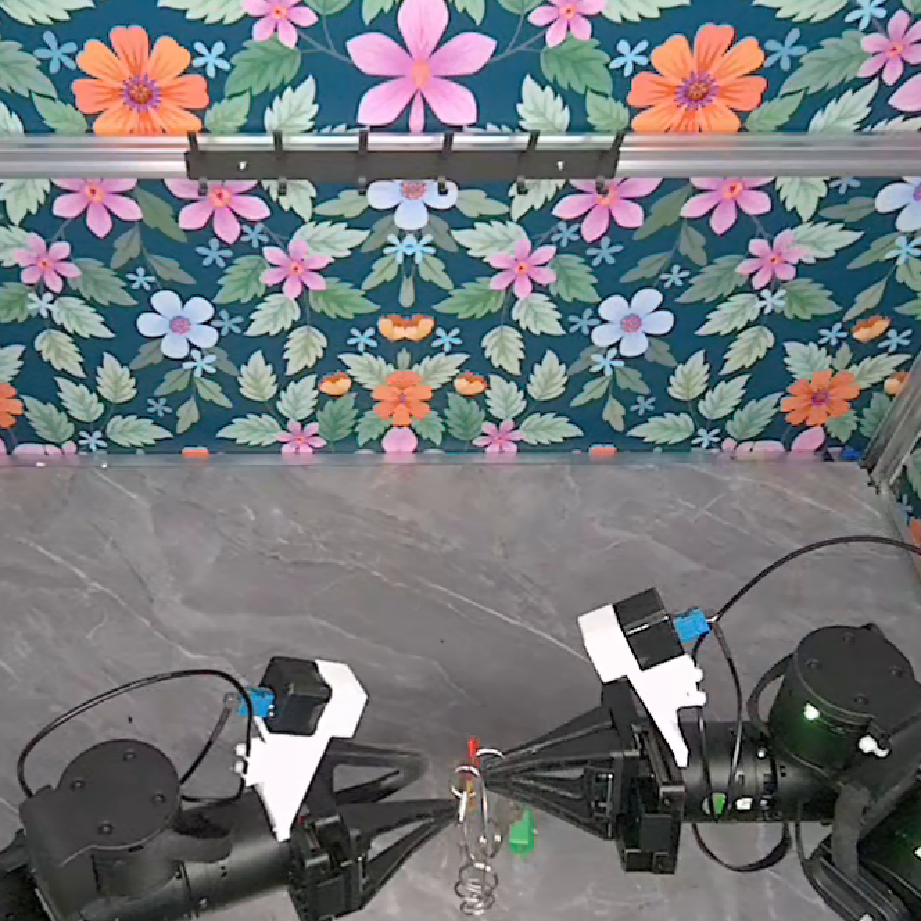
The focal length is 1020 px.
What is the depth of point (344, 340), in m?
1.145
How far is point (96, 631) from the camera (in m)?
1.082
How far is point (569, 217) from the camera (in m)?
1.023
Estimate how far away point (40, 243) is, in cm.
104.1
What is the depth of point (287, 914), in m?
0.890
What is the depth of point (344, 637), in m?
1.071
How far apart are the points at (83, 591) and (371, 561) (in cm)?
31.8
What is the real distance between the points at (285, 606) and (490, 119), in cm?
52.7
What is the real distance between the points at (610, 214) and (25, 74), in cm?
57.1
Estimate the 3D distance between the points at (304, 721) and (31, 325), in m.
0.755
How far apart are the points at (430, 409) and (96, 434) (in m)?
0.410
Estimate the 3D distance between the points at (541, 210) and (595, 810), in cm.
66.4
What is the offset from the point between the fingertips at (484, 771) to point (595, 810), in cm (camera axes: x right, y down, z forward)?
6.1, 1.9, -1.4
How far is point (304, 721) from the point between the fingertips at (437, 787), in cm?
12.0
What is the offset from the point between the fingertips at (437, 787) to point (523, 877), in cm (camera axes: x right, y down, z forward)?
10.4, 15.2, 31.2
